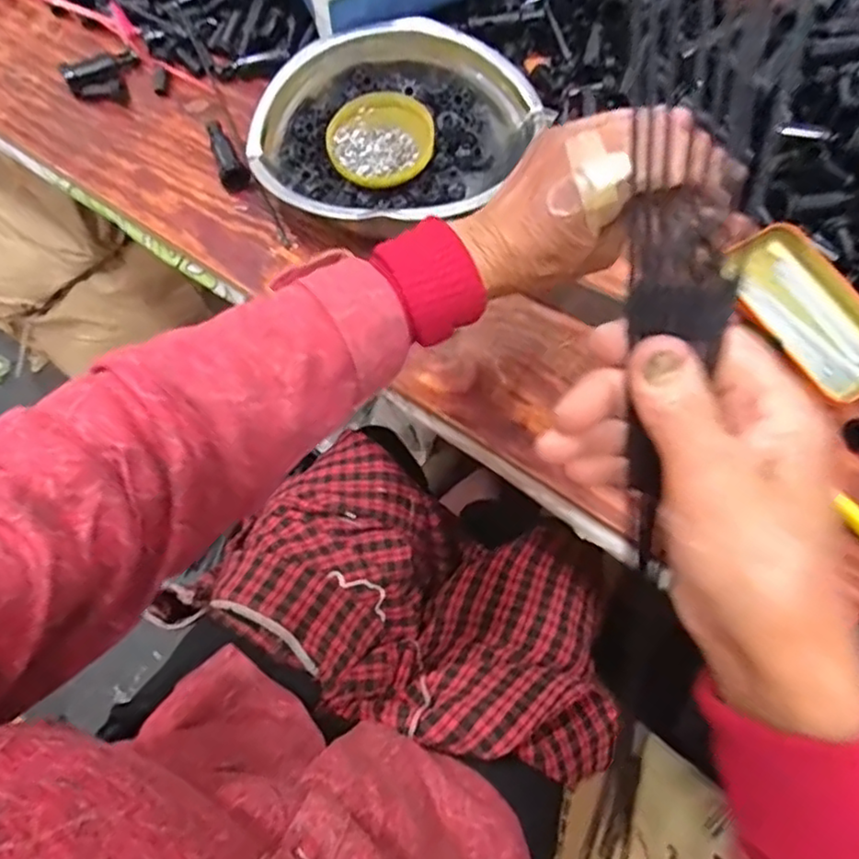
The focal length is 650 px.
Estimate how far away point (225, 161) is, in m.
0.523
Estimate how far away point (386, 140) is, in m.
0.515
